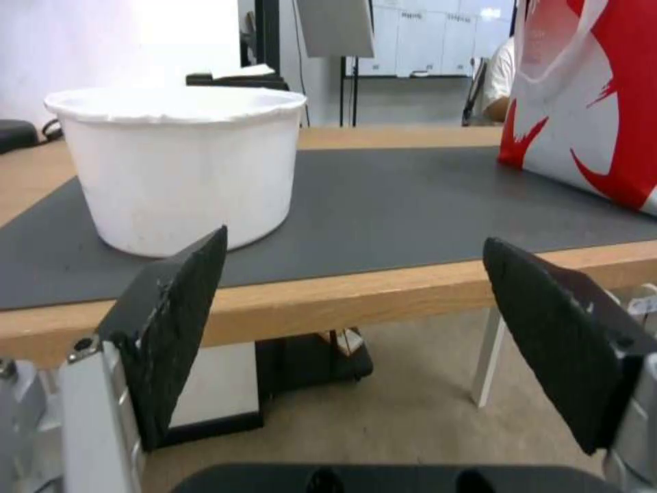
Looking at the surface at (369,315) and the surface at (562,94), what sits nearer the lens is the surface at (369,315).
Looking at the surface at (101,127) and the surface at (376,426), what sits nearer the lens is the surface at (101,127).
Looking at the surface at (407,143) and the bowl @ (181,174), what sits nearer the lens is the bowl @ (181,174).
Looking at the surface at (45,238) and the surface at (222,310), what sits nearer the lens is the surface at (222,310).
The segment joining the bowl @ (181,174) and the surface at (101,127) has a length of 58 mm.
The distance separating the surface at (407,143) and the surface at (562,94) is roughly 310 mm.
